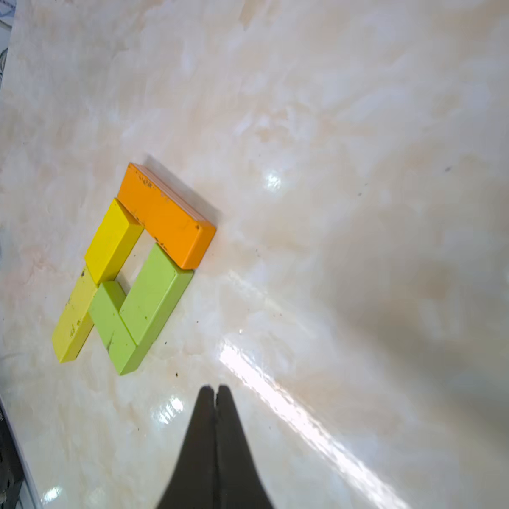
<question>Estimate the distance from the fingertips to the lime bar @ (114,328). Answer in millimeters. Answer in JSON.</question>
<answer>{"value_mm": 135}</answer>
